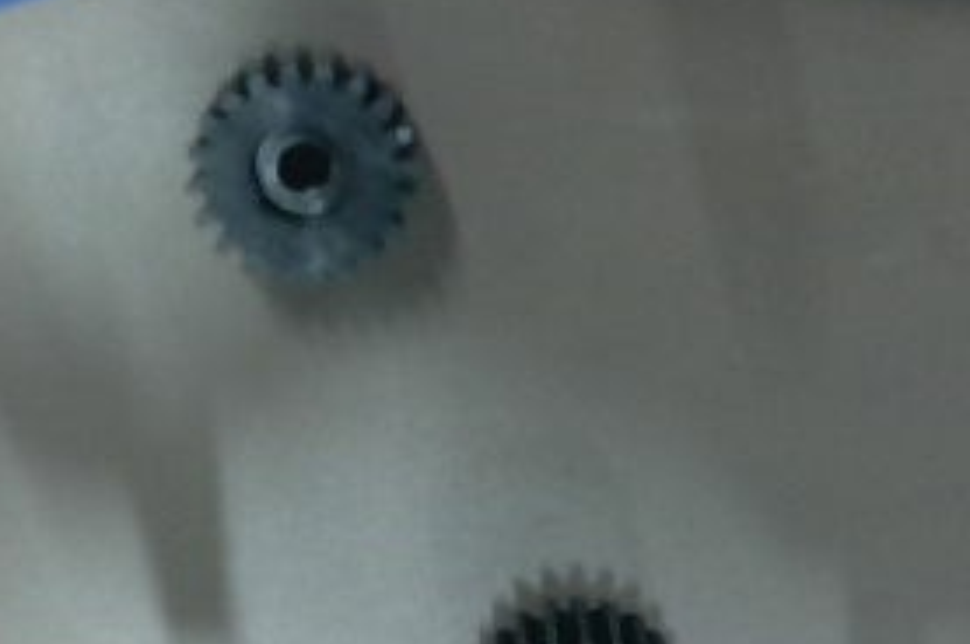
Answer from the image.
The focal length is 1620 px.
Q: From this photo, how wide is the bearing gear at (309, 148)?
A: ~2.1cm
